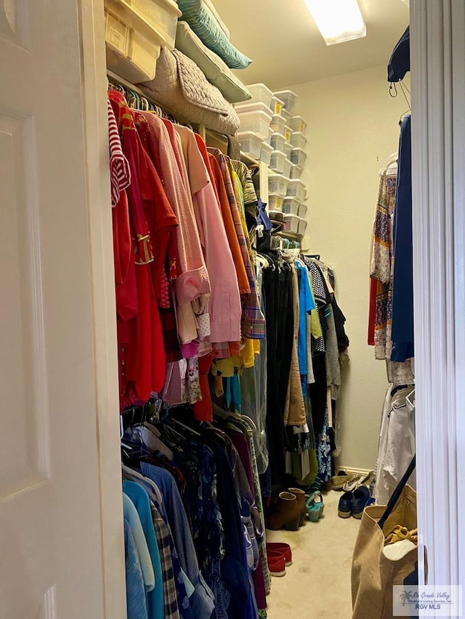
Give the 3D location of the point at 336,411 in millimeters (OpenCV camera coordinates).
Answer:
(757, 739, 3533)

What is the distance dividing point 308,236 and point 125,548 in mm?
2826

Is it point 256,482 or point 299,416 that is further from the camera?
point 299,416

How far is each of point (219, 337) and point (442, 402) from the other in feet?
2.89

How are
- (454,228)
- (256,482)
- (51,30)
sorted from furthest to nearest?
(256,482) → (51,30) → (454,228)

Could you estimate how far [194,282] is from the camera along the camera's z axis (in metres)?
1.35

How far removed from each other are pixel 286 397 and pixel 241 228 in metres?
1.32

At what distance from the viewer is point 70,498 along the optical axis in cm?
88

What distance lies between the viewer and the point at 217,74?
1.92m

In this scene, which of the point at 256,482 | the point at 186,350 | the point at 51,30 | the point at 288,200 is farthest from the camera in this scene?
the point at 288,200

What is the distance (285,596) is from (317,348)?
1.41 meters

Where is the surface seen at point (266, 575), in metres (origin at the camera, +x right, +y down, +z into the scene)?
(0.15, 1.16, 2.12)

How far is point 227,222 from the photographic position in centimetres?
167

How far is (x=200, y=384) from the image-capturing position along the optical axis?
173cm

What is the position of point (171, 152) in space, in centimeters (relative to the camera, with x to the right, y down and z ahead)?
(-17, -45, 138)

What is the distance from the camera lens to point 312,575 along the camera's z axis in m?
2.34

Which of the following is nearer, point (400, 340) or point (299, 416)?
point (400, 340)

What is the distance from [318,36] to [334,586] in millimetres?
2977

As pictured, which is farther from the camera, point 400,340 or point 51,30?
point 400,340

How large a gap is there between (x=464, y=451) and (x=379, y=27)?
2852 millimetres

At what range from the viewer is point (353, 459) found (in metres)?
3.49

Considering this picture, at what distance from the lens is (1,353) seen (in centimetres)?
76

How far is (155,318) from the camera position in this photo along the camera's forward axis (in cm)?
130
